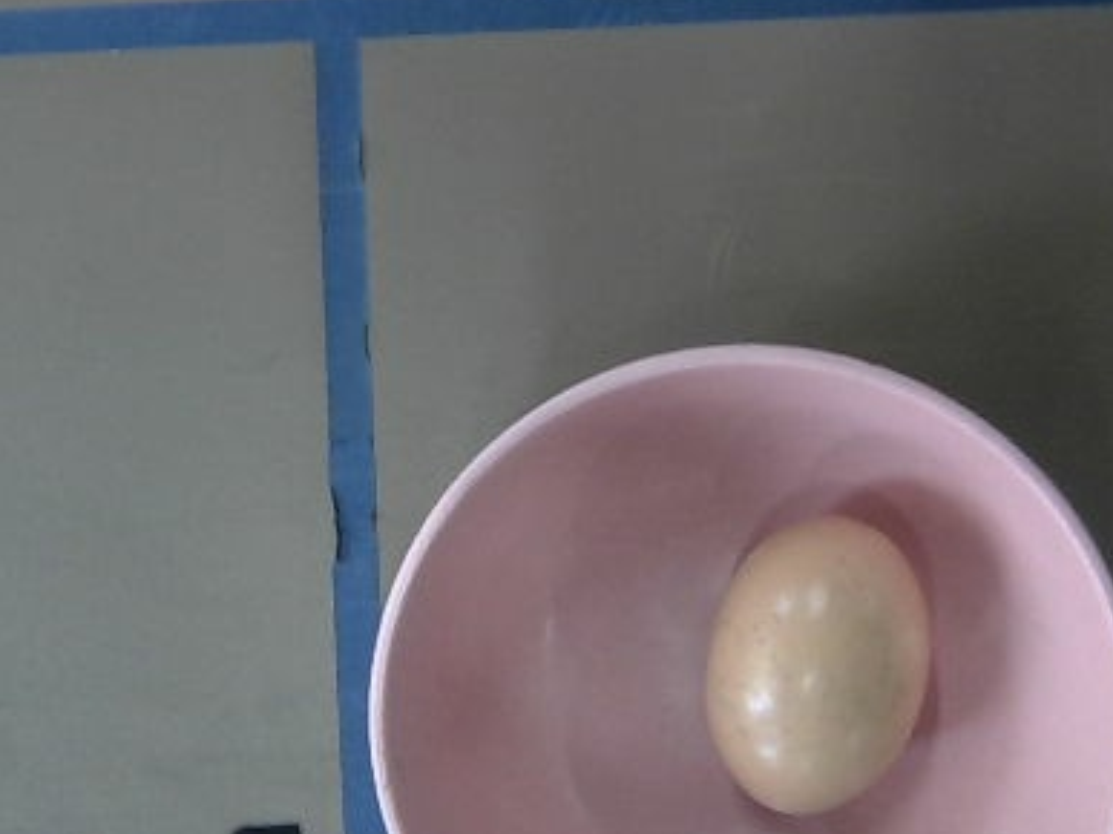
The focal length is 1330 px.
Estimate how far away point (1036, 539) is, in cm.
23.8
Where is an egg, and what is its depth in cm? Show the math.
Position in the image: (818, 651)
Opposite edges: (816, 519), (816, 812)
Size in pixels = 812 - 519 = 293 px
Actual size: about 5.6 cm
Distance from the camera = focal length * actual size / size in pixels = 1330 * 5.6 / 293 = 25.4 cm
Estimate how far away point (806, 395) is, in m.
0.241
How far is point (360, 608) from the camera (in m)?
0.293
